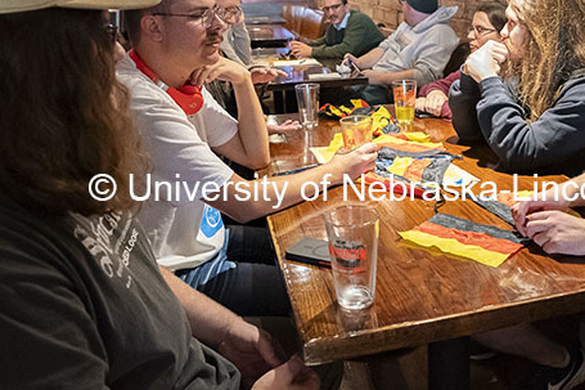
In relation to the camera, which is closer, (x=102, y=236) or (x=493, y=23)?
(x=102, y=236)

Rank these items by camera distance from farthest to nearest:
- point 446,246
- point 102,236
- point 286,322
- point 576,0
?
point 576,0
point 286,322
point 446,246
point 102,236

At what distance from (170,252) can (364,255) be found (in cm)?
80

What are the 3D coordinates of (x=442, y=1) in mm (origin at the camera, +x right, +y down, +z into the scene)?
(1034, -1317, 4116)

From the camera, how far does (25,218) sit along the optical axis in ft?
2.61

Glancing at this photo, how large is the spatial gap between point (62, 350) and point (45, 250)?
0.13 m

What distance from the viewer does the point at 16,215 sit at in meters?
0.79

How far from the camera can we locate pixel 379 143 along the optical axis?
2.08 meters

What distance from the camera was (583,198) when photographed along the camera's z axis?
4.85 ft

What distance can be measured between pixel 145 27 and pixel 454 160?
996 millimetres

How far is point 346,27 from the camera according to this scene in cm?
539

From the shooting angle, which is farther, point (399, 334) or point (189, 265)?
point (189, 265)

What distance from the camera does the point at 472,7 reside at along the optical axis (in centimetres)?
362

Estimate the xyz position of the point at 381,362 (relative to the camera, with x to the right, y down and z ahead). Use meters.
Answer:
(0.34, 0.63, 2.31)

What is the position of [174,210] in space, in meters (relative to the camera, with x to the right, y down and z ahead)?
(-0.30, 0.04, 1.66)

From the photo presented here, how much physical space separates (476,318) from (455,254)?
0.24m

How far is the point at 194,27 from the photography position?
1.80 metres

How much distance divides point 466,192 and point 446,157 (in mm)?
315

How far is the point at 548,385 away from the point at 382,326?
1.22 m

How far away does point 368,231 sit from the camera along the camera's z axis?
105 centimetres

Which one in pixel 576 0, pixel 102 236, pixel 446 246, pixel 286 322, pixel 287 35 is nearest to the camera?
pixel 102 236

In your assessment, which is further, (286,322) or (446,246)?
(286,322)

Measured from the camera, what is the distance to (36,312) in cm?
74
